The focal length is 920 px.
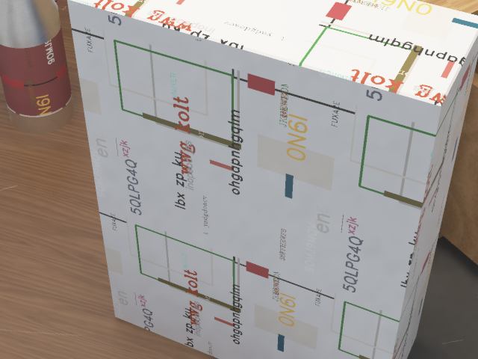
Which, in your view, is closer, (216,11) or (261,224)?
(216,11)

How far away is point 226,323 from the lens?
1.560ft

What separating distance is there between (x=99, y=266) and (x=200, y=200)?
0.493ft

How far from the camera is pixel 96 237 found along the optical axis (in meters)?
0.566

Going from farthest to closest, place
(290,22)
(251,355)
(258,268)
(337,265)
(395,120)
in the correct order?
(251,355) → (258,268) → (337,265) → (290,22) → (395,120)

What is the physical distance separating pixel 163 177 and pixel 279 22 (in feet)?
0.323

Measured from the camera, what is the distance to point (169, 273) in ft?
1.539

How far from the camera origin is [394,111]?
338mm

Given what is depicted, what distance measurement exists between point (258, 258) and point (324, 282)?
1.31 inches

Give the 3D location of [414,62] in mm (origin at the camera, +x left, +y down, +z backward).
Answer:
(-65, -43, -344)

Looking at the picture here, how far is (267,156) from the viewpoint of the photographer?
1.255 ft

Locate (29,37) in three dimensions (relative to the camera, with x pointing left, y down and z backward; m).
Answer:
(0.132, -0.089, -0.580)

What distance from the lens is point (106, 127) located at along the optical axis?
0.417 meters

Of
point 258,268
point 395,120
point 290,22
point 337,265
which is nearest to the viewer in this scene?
point 395,120

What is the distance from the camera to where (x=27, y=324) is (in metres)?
0.519

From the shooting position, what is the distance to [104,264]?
1.805 ft

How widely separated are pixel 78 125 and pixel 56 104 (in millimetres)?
25

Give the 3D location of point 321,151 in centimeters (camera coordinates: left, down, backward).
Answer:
(-3.3, -1.1, -36.7)

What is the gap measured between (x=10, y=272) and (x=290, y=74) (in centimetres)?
26.8

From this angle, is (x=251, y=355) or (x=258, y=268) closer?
(x=258, y=268)

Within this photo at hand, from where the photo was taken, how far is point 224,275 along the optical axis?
0.450 meters

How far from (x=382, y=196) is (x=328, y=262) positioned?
0.053m
